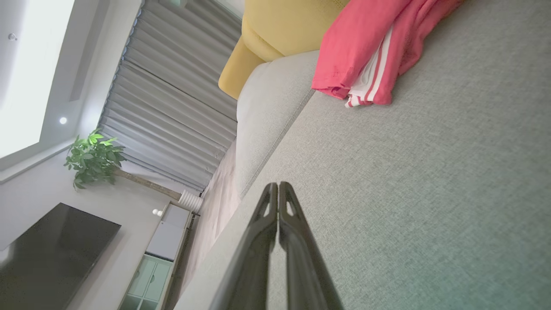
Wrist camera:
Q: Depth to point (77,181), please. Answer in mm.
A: 2573mm
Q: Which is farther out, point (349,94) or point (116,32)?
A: Point (116,32)
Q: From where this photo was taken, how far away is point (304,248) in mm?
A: 68mm
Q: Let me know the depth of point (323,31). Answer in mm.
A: 591mm
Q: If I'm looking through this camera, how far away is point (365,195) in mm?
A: 184mm
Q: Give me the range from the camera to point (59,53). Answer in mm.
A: 2154mm
